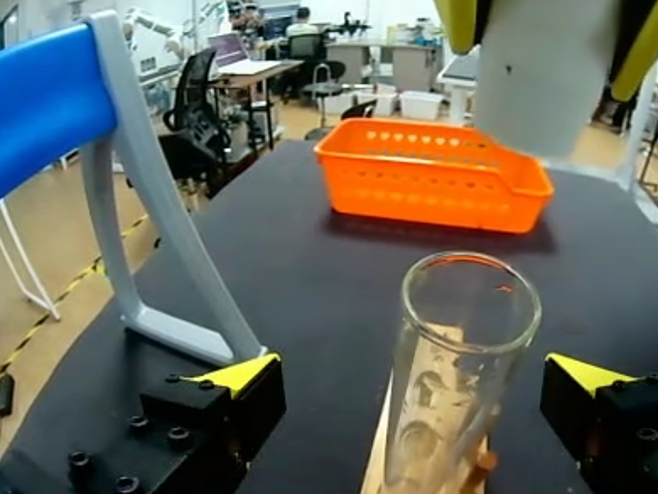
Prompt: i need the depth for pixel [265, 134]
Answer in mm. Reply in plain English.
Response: The distance between the lens and pixel [265, 134] is 2724 millimetres.

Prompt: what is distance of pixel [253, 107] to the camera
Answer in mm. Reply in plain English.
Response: In camera coordinates, pixel [253, 107] has a depth of 2529 millimetres.

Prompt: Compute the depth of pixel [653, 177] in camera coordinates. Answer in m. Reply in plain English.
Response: The z-distance from the camera to pixel [653, 177] is 2.190 metres.

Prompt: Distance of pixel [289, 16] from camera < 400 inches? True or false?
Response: true

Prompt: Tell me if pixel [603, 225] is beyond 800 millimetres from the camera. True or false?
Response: false

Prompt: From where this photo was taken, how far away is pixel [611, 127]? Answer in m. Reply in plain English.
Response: Pixel [611, 127] lies at roughly 3.518 metres from the camera.

